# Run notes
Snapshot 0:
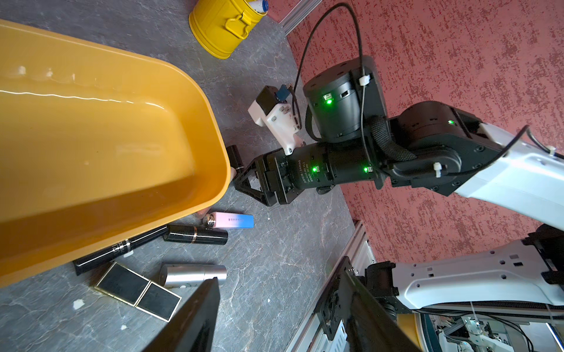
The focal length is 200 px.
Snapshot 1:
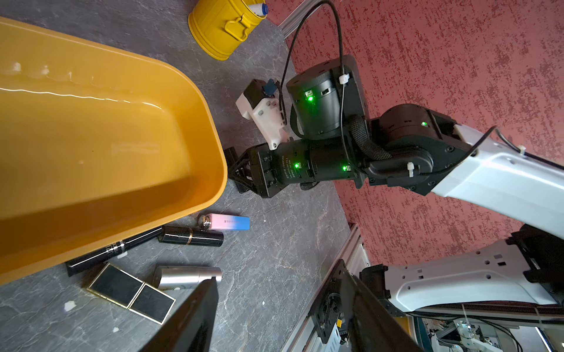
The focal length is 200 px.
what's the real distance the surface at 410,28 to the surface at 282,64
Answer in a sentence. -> Measured point to point, the surface at 410,28 and the surface at 282,64 are 14.7 inches apart.
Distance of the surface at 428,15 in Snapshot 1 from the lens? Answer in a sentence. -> The surface at 428,15 in Snapshot 1 appears at a camera distance of 21.1 inches.
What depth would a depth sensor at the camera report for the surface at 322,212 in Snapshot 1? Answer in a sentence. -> Measured from the camera, the surface at 322,212 in Snapshot 1 is 22.3 inches away.
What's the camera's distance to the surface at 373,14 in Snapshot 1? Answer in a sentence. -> The depth at the surface at 373,14 in Snapshot 1 is 23.7 inches.
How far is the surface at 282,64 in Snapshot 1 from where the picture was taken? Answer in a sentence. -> The surface at 282,64 in Snapshot 1 sits 24.9 inches from the camera.
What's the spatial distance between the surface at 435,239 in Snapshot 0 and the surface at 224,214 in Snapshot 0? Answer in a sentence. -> The distance of the surface at 435,239 in Snapshot 0 from the surface at 224,214 in Snapshot 0 is about 26.8 inches.
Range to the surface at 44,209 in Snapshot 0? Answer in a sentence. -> The depth at the surface at 44,209 in Snapshot 0 is 6.7 inches.
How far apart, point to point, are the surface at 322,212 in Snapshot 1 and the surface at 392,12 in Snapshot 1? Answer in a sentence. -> The Euclidean distance from the surface at 322,212 in Snapshot 1 to the surface at 392,12 in Snapshot 1 measures 22.9 inches.
